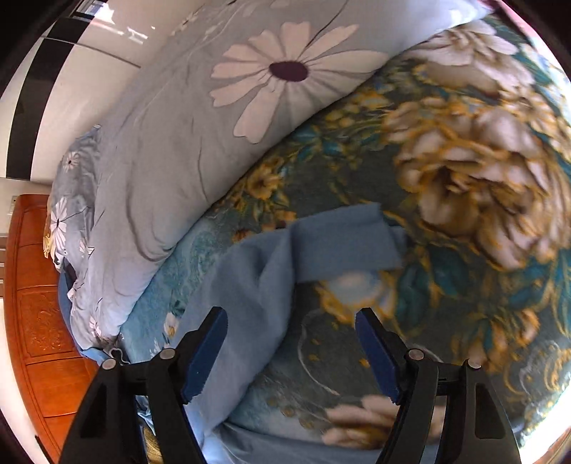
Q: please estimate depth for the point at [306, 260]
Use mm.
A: 200 millimetres.
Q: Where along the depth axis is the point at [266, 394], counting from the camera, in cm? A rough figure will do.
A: 22 centimetres.
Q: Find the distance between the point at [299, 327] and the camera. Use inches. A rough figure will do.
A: 8 inches.
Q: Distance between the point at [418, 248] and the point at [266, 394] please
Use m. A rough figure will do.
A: 0.23 metres.
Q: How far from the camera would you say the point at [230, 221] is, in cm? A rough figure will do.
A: 24 centimetres.
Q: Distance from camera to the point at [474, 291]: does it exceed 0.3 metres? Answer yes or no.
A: No.
